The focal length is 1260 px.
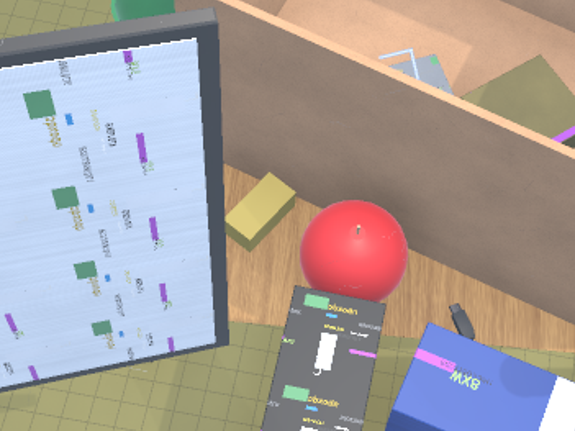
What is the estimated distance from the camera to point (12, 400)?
922 mm

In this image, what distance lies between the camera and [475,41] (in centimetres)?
106.7

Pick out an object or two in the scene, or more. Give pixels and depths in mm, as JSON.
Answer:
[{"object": "block", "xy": [259, 212], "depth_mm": 967}, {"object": "box", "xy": [485, 415], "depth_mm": 849}]

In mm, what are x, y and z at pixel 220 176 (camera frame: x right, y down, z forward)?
(-32, -19, 614)

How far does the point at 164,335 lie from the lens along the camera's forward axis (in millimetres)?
781

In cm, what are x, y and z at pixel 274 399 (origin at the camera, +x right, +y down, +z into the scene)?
(-0.8, 12.3, 85.6)

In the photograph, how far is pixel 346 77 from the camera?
81.8 cm

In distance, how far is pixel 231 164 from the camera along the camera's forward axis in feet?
3.301

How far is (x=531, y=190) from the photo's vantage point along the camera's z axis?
825mm

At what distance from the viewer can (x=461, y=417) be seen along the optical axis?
0.849 metres

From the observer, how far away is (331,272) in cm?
90.4
